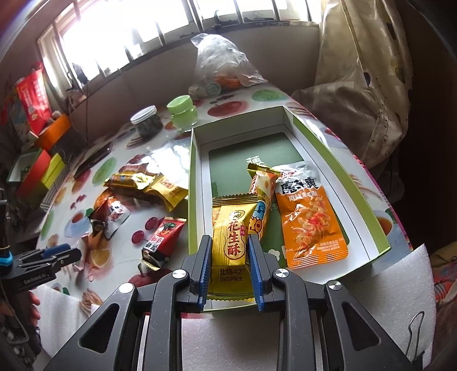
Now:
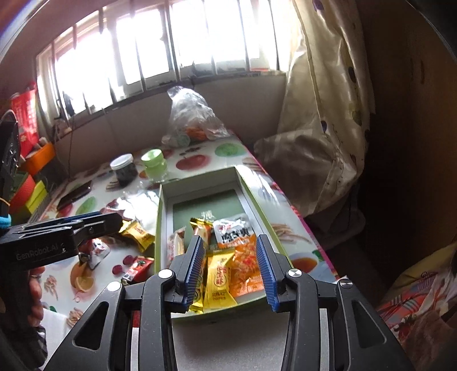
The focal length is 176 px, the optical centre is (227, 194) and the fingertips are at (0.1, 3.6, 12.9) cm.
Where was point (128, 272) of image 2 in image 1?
[152, 240]
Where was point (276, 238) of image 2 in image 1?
[355, 188]
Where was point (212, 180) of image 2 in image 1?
[256, 122]
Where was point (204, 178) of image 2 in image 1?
[245, 119]
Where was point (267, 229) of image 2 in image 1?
[339, 179]
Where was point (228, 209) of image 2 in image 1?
[281, 154]
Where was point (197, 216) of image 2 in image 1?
[241, 163]
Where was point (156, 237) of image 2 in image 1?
[189, 191]
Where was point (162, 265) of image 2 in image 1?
[198, 228]
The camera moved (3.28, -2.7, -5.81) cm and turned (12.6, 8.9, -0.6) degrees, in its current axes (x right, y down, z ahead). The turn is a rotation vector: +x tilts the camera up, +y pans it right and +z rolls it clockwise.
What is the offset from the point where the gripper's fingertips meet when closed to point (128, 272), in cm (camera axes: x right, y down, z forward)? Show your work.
Match in image 1: (152, 240)
Lens distortion: too large to triangulate
Estimated depth ≈ 19.7 cm
Right of the camera ≈ -13.7 cm
Down from the camera ≈ 10.9 cm
From the fingertips = (right, down, depth) - fingertips = (-13.7, 10.9, 19.7) - (0.1, 3.6, 12.9) = (-13.8, 7.3, 6.8) cm
If I closed now, would that point be between the fingertips? no
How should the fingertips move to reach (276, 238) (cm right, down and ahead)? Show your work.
Match in image 1: (355, 188)
Lens distortion: too large to triangulate
Estimated depth ≈ 19.5 cm
Right of the camera ≈ 5.6 cm
Down from the camera ≈ 5.1 cm
From the fingertips = (right, down, depth) - fingertips = (5.6, 5.1, 19.5) - (0.1, 3.6, 12.9) = (5.5, 1.5, 6.6) cm
If I closed now, would that point be between the fingertips? no
